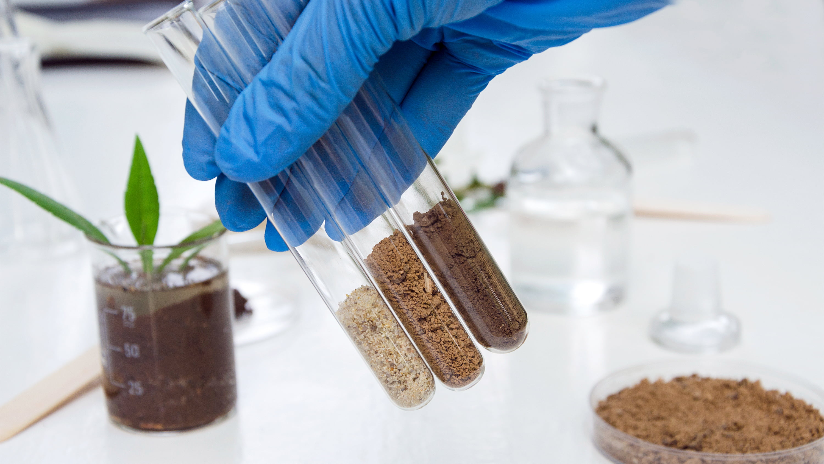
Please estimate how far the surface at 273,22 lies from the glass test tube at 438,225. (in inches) Around 3.3 in.
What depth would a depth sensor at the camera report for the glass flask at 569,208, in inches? 20.3 in from the camera.
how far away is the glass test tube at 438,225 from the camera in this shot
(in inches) Roughly 13.4 in from the viewpoint.
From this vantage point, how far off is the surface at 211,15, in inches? Looks like 12.9 in.
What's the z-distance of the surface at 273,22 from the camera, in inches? Around 13.5 in.
